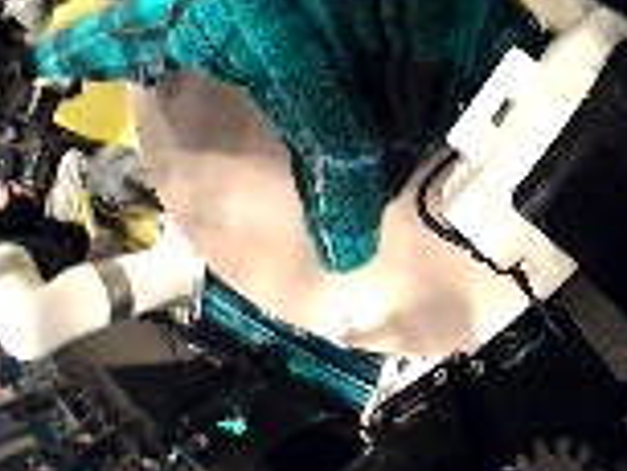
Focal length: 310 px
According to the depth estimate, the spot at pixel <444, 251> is 10 inches from the camera.
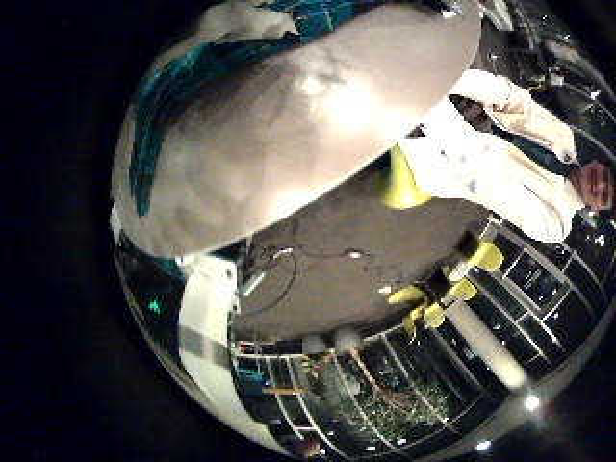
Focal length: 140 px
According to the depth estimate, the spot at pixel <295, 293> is 49 inches from the camera.
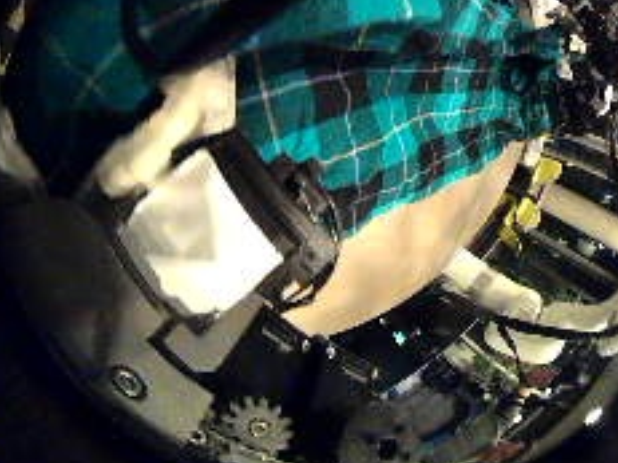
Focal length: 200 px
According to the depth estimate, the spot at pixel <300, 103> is 4 inches from the camera.
